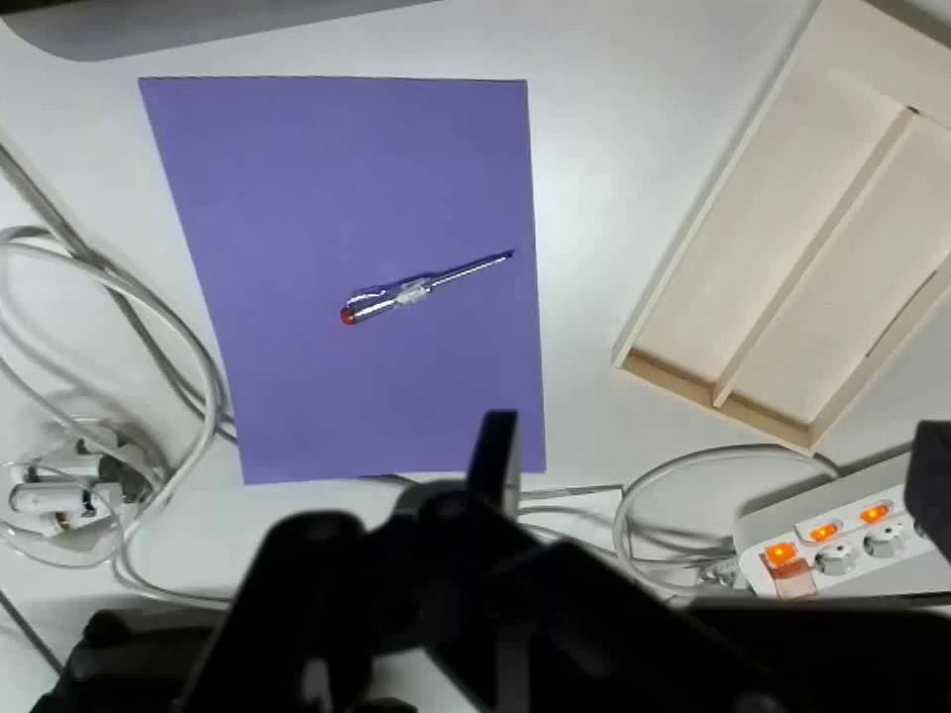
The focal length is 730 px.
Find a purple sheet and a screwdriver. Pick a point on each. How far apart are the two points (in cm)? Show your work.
Purple sheet: pixel (409, 396), depth ≈ 60.0 cm
Screwdriver: pixel (427, 288), depth ≈ 54.6 cm
Offset across the image ≈ 8.8 cm
Depth offset = 60.0 - 54.6 = 5.4 cm
Straight-line distance = √(offset across the image² + depth offset²) = √(8.8² + 5.4²) = 10.3 cm
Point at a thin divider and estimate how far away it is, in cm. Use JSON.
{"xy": [808, 256], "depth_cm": 51.1}
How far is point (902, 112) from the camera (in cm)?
46.3
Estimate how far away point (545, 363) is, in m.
0.58
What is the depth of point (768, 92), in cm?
45.1
